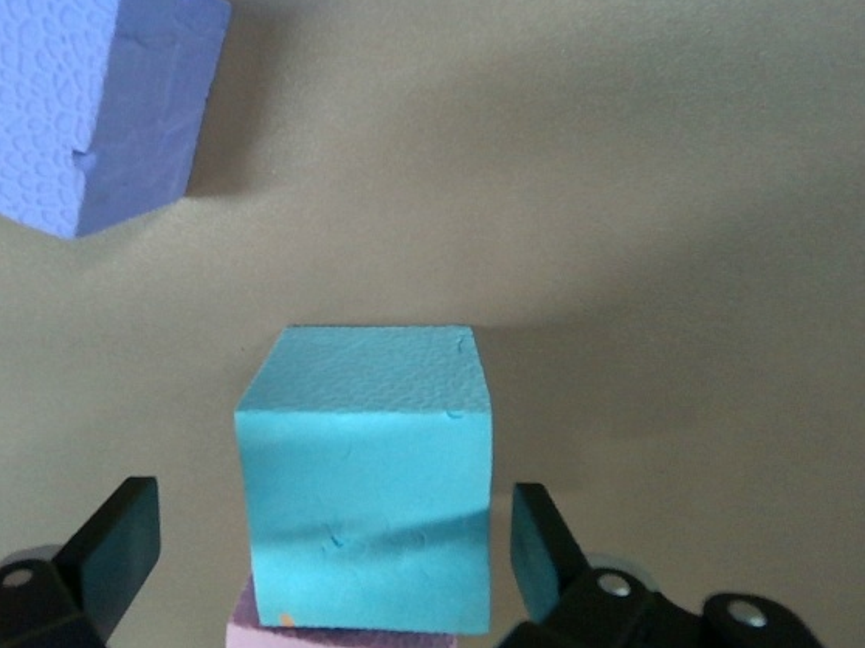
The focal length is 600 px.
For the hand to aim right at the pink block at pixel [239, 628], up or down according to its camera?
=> down
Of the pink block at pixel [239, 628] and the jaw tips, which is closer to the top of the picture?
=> the jaw tips
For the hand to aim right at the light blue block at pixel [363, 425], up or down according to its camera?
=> up
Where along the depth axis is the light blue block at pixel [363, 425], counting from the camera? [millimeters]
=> 134 millimeters
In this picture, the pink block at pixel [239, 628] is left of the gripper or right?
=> left
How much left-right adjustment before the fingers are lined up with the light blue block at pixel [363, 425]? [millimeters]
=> right by 8 millimeters
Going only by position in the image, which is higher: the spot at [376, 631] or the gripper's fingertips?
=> the gripper's fingertips
